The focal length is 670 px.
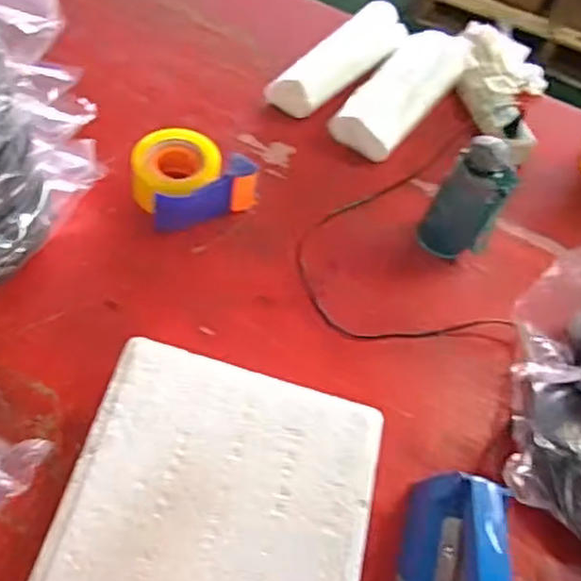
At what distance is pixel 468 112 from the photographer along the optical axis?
106.0 cm

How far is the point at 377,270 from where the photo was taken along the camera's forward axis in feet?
2.97

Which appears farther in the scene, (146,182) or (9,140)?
(146,182)

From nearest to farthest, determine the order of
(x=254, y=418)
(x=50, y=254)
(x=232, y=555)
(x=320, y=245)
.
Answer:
(x=232, y=555) → (x=254, y=418) → (x=50, y=254) → (x=320, y=245)

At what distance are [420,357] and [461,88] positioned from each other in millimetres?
472

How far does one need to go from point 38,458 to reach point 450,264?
22.68 inches

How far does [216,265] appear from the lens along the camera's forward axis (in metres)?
0.85

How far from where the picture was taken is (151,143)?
85.7 centimetres

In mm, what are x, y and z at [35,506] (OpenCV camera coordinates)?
(-261, 221, 647)

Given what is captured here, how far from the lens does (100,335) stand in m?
0.76

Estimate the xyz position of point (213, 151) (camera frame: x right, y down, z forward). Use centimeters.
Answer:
(-10.6, -18.5, 88.0)

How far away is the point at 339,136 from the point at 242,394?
0.46 meters

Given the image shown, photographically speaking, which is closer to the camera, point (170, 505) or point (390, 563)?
point (170, 505)

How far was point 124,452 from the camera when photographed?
2.087ft

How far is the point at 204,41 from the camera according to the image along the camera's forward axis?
1.12 m

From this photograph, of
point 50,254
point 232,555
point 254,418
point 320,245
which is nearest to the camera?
point 232,555

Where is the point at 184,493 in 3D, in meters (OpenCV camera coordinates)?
(-0.104, 0.194, 0.630)

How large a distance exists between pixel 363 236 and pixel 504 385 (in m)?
0.25

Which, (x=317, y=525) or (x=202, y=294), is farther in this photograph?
(x=202, y=294)

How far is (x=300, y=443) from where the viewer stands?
679mm

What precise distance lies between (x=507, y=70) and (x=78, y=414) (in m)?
0.86

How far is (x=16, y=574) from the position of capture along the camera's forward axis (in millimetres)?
606

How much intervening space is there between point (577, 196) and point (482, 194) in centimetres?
28.3
